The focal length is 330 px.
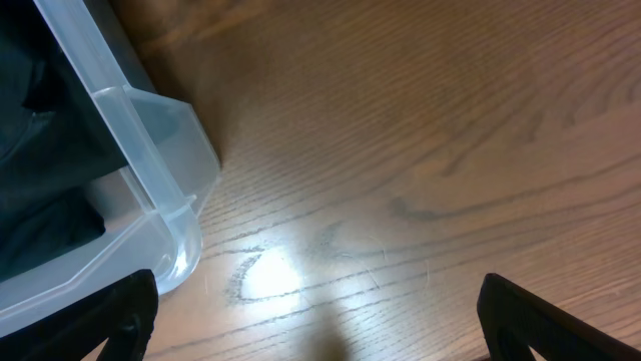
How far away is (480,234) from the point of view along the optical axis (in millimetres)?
296

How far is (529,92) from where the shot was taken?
0.266 m

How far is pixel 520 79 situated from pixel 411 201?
0.132 meters

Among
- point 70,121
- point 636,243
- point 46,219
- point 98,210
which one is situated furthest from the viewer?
point 636,243

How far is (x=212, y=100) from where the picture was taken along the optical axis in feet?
0.846

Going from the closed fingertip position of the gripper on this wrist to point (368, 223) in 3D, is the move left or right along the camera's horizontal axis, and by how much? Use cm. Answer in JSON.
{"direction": "right", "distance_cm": 4.5}

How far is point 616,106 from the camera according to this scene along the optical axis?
27.2 centimetres

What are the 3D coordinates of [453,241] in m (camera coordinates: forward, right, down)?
(0.296, 0.124, 0.057)

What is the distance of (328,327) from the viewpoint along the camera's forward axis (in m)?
0.313

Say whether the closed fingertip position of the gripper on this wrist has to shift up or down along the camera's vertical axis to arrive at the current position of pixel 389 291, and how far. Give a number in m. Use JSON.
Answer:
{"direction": "down", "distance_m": 0.071}

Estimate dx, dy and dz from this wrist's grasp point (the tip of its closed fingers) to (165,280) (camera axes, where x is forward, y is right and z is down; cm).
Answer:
(5.4, -7.0, 1.2)

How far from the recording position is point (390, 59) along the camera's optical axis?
10.07 inches

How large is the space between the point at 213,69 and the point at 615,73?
326 millimetres

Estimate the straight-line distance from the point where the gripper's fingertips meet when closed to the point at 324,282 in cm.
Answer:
21.5

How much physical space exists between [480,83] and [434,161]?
0.072 meters

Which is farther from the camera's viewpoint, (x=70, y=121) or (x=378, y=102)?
(x=378, y=102)

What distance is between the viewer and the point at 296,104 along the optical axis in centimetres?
26.1

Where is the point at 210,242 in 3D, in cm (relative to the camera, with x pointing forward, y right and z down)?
(28.7, -9.4, 5.6)

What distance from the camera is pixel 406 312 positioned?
0.312 meters

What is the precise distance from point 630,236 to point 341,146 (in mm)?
287

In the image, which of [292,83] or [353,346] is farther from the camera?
[353,346]

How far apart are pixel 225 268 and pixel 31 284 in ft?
0.571

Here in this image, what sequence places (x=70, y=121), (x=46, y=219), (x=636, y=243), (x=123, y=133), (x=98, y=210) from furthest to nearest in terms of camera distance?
1. (x=636, y=243)
2. (x=98, y=210)
3. (x=46, y=219)
4. (x=70, y=121)
5. (x=123, y=133)

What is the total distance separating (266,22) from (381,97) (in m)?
0.106

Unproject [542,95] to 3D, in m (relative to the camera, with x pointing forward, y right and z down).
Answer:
(0.267, 0.187, -0.069)

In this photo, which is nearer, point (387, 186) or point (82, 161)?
point (82, 161)

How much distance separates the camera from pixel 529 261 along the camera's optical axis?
1.000ft
